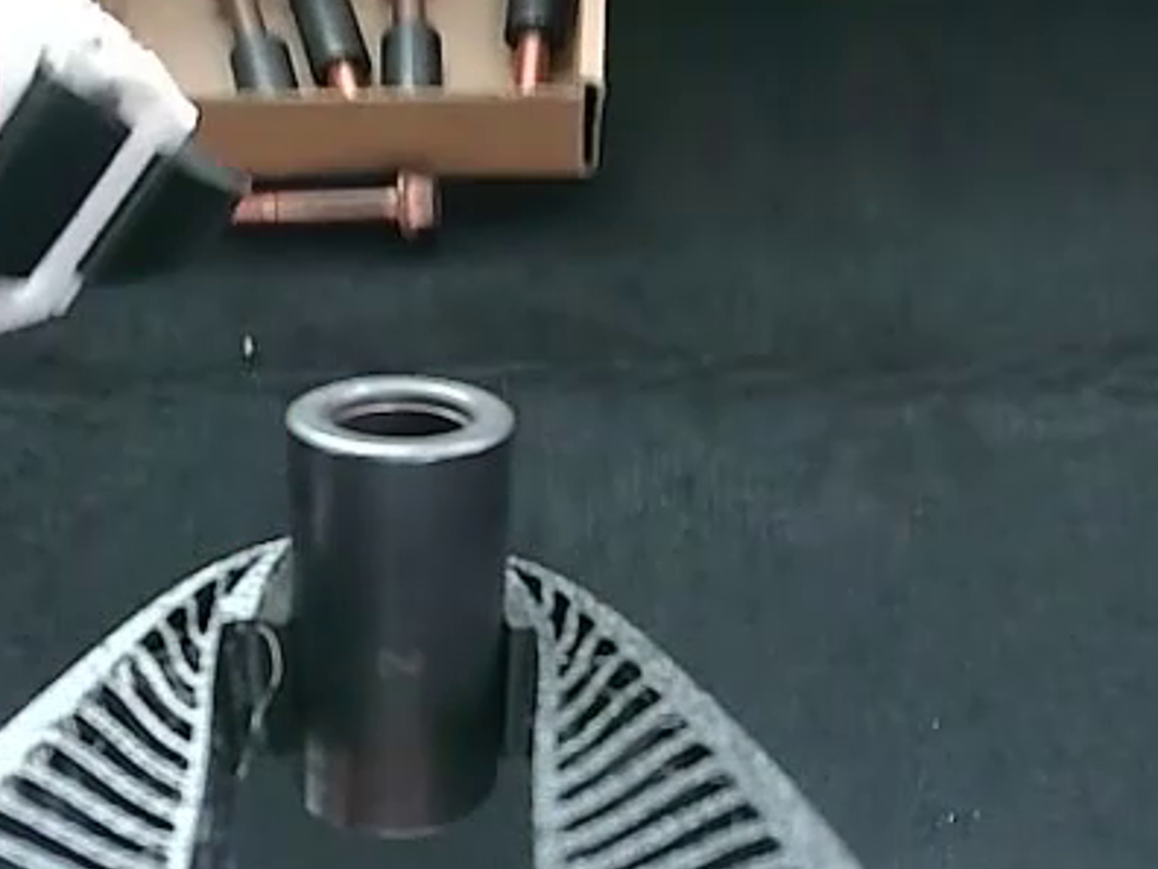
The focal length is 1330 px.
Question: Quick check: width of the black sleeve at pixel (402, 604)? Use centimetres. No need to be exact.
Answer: 2 centimetres

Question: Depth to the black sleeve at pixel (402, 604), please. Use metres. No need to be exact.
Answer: 0.11 metres

